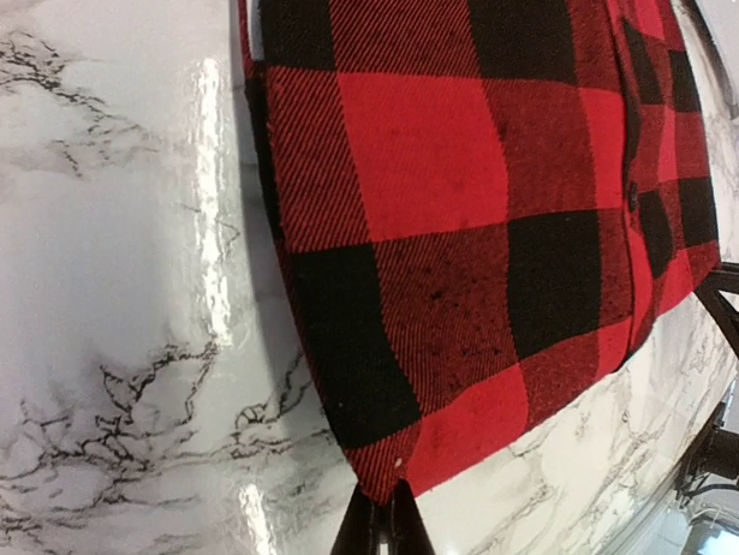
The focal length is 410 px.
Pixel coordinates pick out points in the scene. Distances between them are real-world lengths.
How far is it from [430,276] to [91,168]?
89 millimetres

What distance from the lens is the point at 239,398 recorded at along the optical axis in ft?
0.321

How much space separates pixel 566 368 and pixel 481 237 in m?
0.056

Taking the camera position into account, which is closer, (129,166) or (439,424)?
(129,166)

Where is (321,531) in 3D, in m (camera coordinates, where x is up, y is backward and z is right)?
(-0.081, -0.112, -0.016)

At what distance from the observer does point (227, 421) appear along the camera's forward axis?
97 millimetres

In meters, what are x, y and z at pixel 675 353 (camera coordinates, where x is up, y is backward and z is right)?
(-0.060, -0.256, 0.245)

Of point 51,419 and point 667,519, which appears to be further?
point 667,519

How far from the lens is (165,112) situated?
3.29 inches

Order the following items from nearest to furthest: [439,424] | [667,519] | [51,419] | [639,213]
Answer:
1. [51,419]
2. [439,424]
3. [639,213]
4. [667,519]

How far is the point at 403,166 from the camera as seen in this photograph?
10.0 cm

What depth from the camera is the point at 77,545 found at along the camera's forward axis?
0.075 metres

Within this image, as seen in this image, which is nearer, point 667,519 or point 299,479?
point 299,479

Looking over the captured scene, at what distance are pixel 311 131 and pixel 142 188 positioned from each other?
42 millimetres

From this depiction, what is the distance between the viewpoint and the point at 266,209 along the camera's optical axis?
99 millimetres

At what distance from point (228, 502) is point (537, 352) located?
0.337 feet

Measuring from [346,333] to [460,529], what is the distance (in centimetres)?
11.1

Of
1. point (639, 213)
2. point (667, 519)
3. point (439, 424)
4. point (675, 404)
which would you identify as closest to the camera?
point (439, 424)

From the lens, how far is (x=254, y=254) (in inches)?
3.86

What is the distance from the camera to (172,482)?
8.9cm

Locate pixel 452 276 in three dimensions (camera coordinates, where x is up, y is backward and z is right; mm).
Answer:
(0, -108, 22)

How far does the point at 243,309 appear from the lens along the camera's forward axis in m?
0.097

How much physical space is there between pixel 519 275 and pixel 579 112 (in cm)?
6.8
